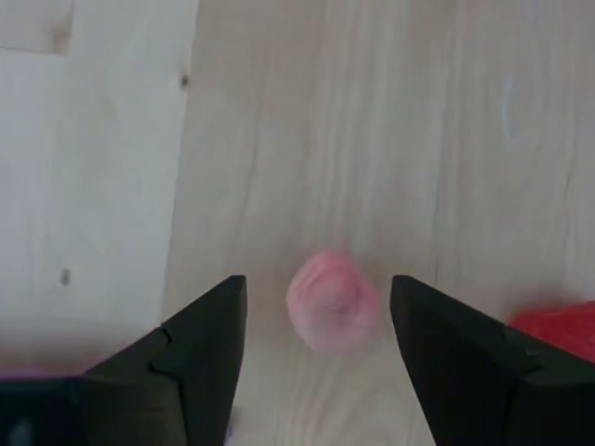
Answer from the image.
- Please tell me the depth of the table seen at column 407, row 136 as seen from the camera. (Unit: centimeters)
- 14 cm
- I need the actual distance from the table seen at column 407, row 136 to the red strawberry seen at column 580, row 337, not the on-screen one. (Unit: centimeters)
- 8 cm
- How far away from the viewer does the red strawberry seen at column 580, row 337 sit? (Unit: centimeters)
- 12 cm
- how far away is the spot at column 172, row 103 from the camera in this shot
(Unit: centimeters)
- 15 cm
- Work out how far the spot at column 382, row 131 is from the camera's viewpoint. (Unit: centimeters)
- 14 cm
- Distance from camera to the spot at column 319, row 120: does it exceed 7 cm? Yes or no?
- Yes
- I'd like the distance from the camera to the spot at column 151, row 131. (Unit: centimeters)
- 15 cm
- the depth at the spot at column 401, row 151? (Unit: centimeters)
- 14 cm
